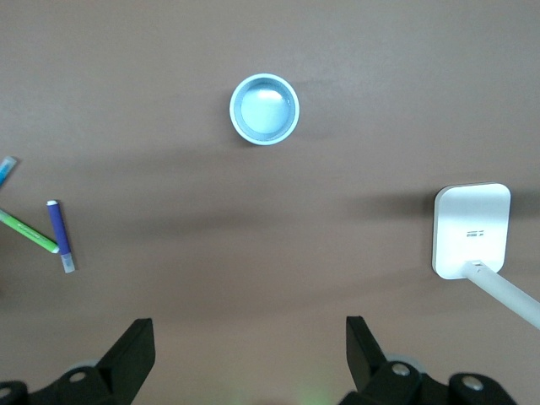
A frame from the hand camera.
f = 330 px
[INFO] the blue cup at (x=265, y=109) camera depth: 50.6 cm.
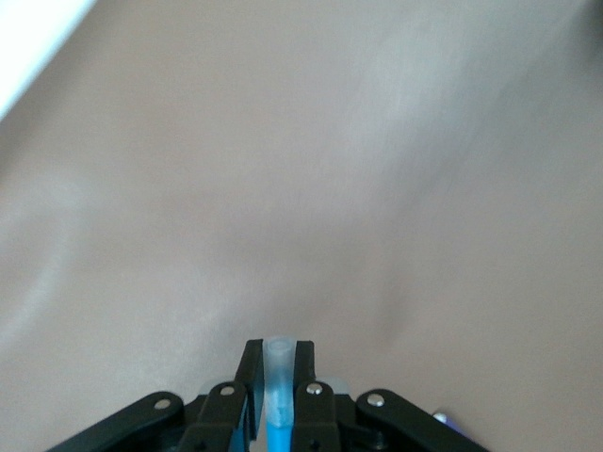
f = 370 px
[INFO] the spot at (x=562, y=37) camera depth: 28.4 cm.
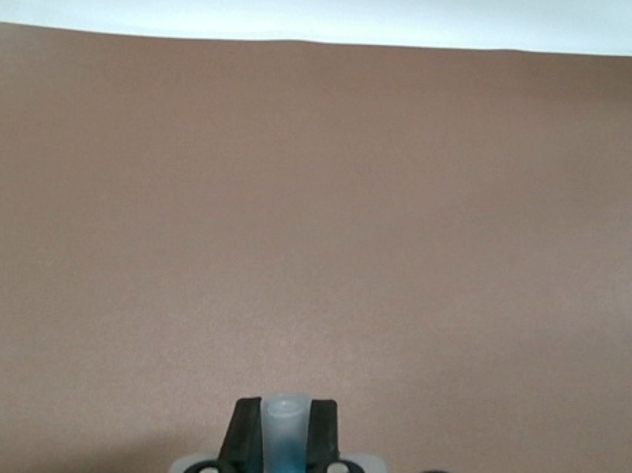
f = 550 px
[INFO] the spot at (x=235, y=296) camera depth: 31.5 cm.
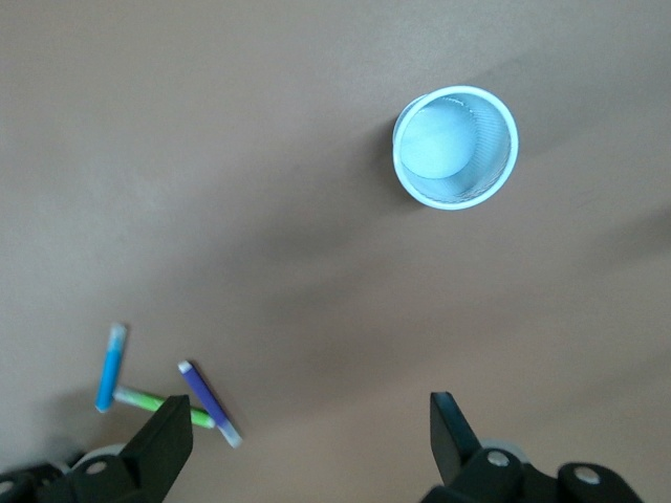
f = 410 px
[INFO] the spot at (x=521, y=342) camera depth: 45.0 cm.
